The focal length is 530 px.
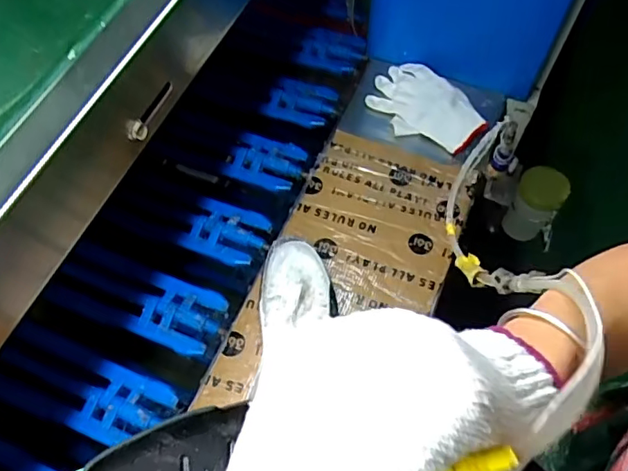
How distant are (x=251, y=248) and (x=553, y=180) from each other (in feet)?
1.61

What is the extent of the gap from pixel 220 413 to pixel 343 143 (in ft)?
2.10

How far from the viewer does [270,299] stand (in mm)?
680

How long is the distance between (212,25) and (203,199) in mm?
368

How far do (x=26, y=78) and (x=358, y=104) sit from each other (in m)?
0.59

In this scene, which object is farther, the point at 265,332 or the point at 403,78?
the point at 403,78

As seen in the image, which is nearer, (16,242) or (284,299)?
(284,299)

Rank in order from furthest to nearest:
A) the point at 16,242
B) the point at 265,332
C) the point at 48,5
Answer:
the point at 16,242 > the point at 265,332 > the point at 48,5

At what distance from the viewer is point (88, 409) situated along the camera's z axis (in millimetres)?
687

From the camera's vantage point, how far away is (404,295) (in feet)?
2.35

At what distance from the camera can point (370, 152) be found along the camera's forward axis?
839 millimetres

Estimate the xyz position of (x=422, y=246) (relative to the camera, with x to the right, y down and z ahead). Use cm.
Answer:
(15.3, 1.5, 75.3)

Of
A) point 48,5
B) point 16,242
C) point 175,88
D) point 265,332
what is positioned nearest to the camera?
point 48,5

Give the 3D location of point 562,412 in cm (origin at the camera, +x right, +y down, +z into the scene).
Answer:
(9.1, 6.5, 19.6)

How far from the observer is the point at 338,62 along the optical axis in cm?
100.9

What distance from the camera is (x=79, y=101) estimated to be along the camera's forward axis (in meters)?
0.38

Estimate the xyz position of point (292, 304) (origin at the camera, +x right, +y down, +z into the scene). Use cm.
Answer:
(-2.7, 8.6, 66.5)

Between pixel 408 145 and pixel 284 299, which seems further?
pixel 408 145

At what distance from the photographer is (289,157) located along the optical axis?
88.5 centimetres

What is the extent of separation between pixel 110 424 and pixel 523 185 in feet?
2.28

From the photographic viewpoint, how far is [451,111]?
840 mm

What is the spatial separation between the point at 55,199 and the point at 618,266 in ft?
2.36

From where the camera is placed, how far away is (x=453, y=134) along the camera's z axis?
832 mm
